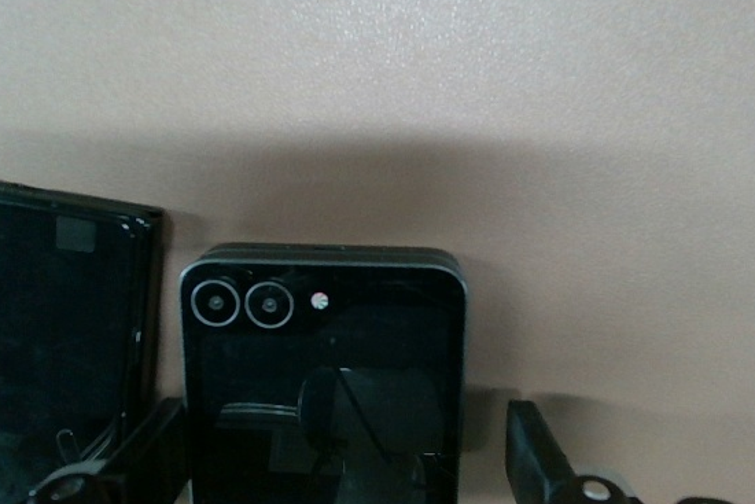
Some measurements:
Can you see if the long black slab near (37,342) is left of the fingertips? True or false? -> true
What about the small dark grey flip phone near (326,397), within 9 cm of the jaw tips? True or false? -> true
